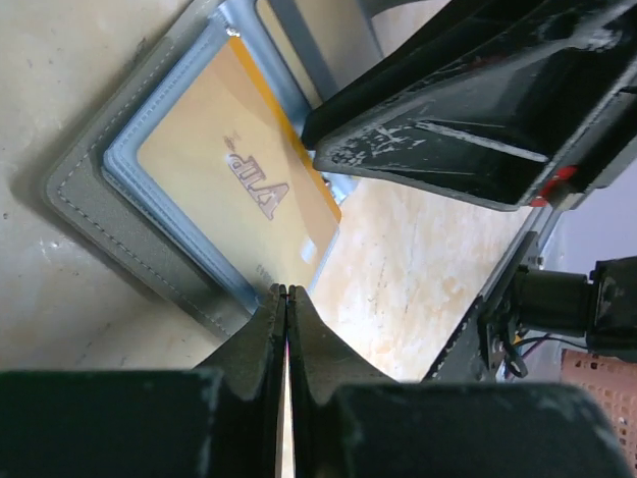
The camera is separated from the spot at pixel column 411, row 197 by 10.7 inches.
Weighing the spot at pixel column 24, row 170 against the spot at pixel column 181, row 93 for camera distance, the nearer is the spot at pixel column 24, row 170.
From the viewpoint of this photo, the spot at pixel column 441, row 112 is 5.8 inches away.
